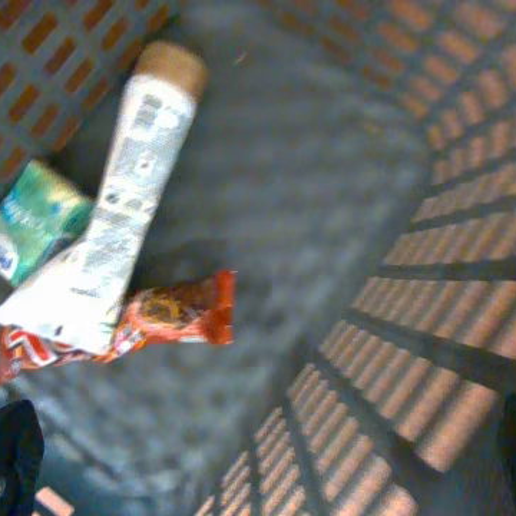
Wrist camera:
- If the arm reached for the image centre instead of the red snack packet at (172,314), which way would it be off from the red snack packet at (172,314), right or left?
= right
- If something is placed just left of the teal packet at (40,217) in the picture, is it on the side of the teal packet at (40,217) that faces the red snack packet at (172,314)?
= no
